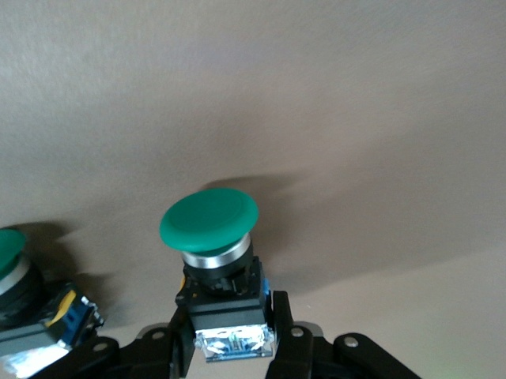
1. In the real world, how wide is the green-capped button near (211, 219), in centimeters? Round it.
4cm.
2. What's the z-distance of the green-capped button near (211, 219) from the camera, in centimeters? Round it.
11cm.
